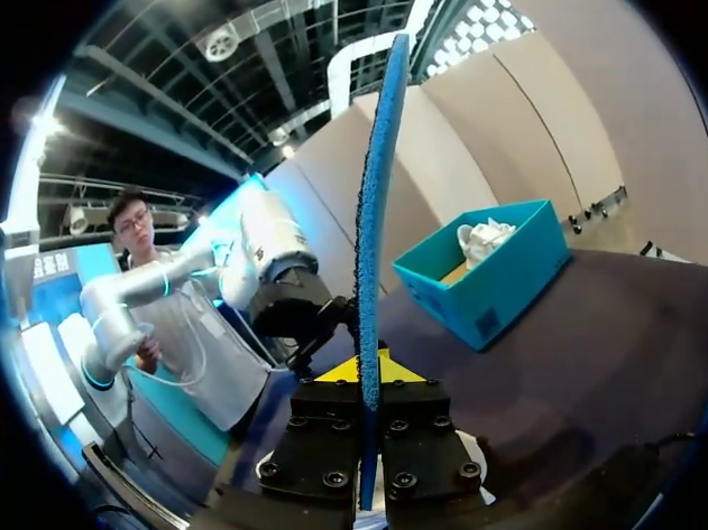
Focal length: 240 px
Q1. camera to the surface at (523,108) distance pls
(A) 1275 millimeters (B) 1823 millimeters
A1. (A) 1275 millimeters

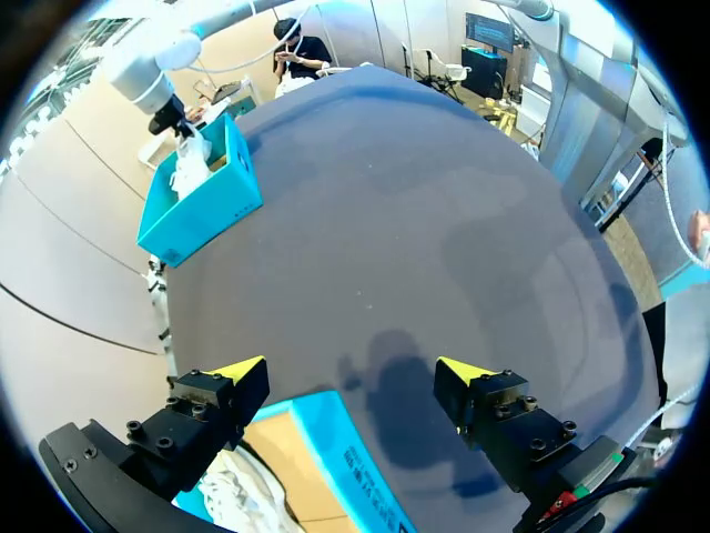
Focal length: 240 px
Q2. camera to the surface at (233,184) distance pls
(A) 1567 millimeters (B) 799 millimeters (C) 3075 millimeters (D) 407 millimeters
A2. (D) 407 millimeters

